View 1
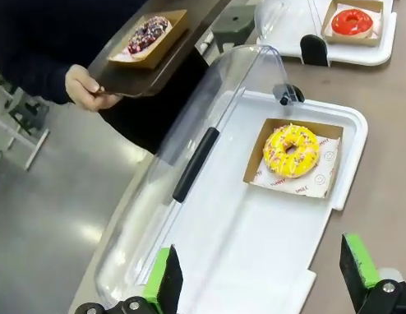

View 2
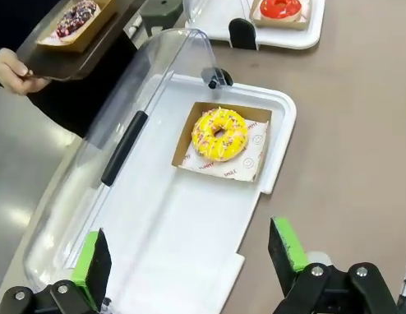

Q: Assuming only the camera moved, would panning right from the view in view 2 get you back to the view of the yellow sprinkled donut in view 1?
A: no
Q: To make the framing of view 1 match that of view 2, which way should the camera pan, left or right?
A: right
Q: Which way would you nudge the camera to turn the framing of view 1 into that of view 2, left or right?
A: right
